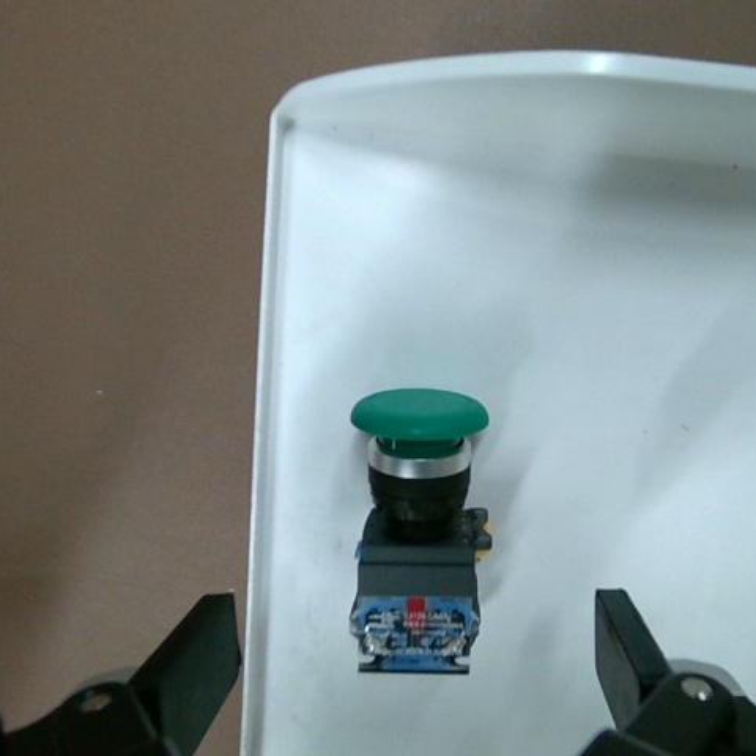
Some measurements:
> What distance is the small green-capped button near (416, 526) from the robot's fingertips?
My estimate: 0.8 inches.
